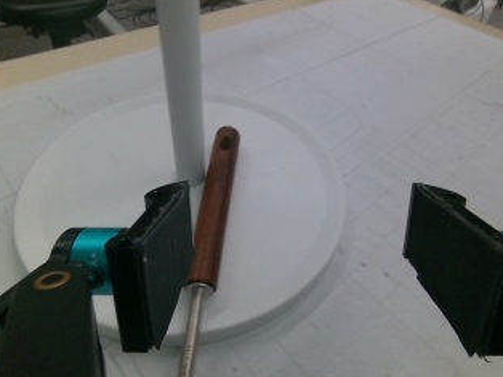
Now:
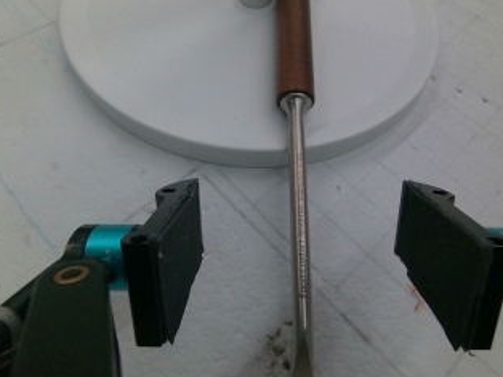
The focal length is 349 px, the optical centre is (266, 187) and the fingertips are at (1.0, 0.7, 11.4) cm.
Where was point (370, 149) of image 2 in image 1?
[272, 328]
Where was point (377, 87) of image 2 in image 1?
[283, 266]
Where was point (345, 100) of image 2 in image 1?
[251, 280]
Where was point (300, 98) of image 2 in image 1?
[202, 288]
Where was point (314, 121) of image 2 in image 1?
[218, 303]
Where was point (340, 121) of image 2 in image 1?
[244, 301]
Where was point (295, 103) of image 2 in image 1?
[197, 292]
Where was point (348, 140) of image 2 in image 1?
[249, 321]
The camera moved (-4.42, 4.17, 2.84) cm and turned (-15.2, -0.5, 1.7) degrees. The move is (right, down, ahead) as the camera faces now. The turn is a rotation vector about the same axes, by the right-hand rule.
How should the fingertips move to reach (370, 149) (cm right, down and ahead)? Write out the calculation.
Match in image 1: (272, 328)
Lens distortion: small
Corrected for the turn = (272, 328) rotated by (15.2, 0.5, -1.7) degrees = (277, 228)
Disparity in x = 277 - 370 = -93 px
Pixels from centre = 277 - 266 = 11 px
Depth = (focal length · move right - pixels from centre · move ahead) / disparity = (349 · (-4.42) - 11 · 2.84) / (-93) = (-1542.58 - 31.24) / (-93) = -1573.82 / (-93) = 16.9 cm
Right of the camera = (x - centre x) · depth / focal length = (370 - 266) · 16.9 / 349 = 5.0 cm
Down from the camera = (y - centre y) · depth / focal length = (149 - 187) · 16.9 / 349 = -1.8 cm
From the fingertips = (right, down, depth) - fingertips = (5.0, -1.8, 16.9) - (1.0, 0.7, 11.4) = (4.0, -2.5, 5.5) cm
Would the fingertips close on that exact spot? no
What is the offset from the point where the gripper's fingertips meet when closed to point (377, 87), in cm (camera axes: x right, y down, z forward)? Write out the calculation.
Match in image 1: (283, 266)
Lens distortion: small
Corrected for the turn = (283, 266) rotated by (15.2, 0.5, -1.7) degrees = (287, 172)
Disparity in x = 287 - 377 = -90 px
Pixels from centre = 287 - 266 = 21 px
Depth = (focal length · move right - pixels from centre · move ahead) / disparity = (349 · (-4.42) - 21 · 2.84) / (-90) = (-1542.58 - 59.64) / (-90) = -1602.22 / (-90) = 17.8 cm
Right of the camera = (x - centre x) · depth / focal length = (377 - 266) · 17.8 / 349 = 5.7 cm
Down from the camera = (y - centre y) · depth / focal length = (87 - 187) · 17.8 / 349 = -5.1 cm
From the fingertips = (right, down, depth) - fingertips = (5.7, -5.1, 17.8) - (1.0, 0.7, 11.4) = (4.7, -5.8, 6.4) cm
Would the fingertips close on that exact spot? no
